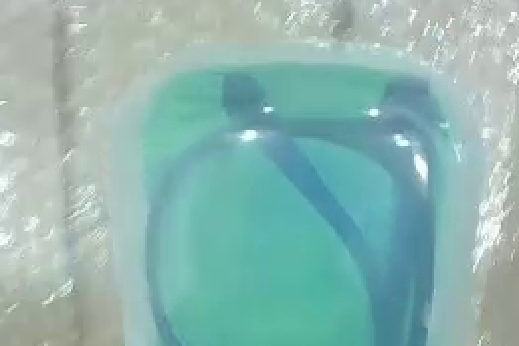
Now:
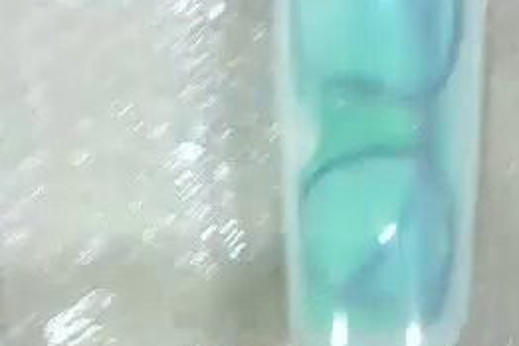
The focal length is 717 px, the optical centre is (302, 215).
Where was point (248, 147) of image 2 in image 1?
hidden
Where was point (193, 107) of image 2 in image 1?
hidden
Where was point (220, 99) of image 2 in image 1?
hidden
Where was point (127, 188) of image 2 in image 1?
hidden
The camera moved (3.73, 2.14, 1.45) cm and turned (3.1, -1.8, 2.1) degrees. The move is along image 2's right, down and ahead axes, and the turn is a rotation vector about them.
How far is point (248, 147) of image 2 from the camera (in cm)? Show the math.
Same point in image 1: hidden, so can't triangulate
Estimated depth ≈ 22.9 cm
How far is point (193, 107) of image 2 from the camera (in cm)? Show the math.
Same point in image 1: hidden, so can't triangulate
Estimated depth ≈ 22.2 cm
